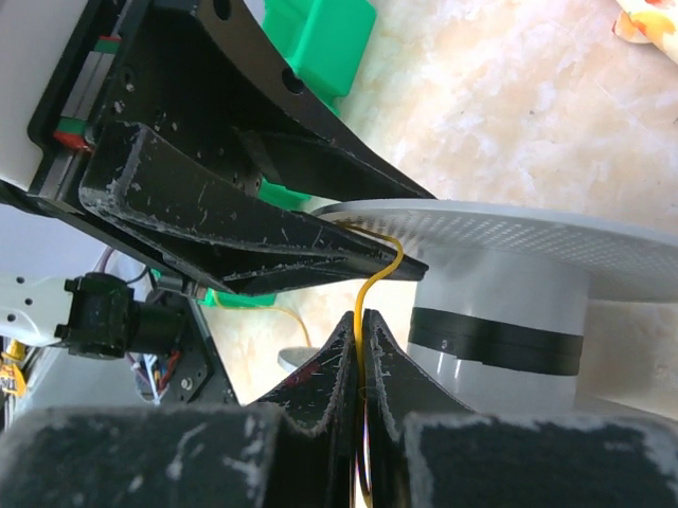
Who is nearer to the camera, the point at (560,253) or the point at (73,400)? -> point at (560,253)
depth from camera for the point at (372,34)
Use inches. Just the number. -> 19.7
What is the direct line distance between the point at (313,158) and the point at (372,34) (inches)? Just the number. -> 15.3
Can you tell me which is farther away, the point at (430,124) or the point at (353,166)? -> point at (430,124)
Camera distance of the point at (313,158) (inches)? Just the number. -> 6.8
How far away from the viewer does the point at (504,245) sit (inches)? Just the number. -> 6.7
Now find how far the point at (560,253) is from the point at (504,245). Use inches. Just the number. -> 0.8
